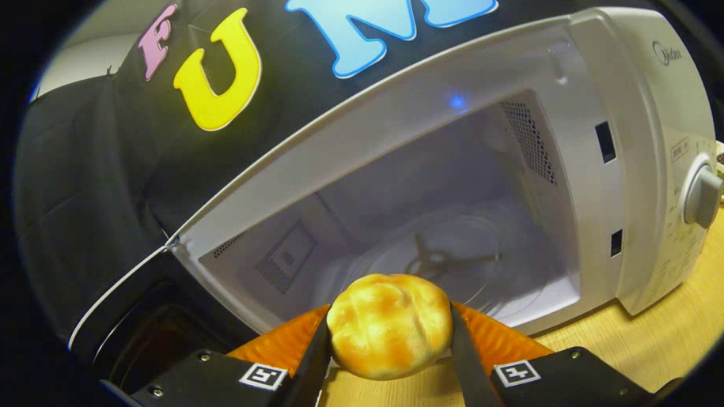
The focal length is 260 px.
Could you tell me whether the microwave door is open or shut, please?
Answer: The microwave door is open.
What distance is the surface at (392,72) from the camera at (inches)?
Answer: 15.6
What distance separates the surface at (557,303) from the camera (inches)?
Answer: 5.3
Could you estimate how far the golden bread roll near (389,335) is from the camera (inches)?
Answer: 4.1
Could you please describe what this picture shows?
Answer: A gripper with orange fingers holds a golden, bread-like item in front of a white microwave on a light wooden surface, with colourful letters on a black backdrop behind it.
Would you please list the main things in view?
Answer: Gripper, bread-like item, microwave, colourful letters, black backdrop, wooden surface
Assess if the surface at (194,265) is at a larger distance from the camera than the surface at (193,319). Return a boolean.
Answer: false
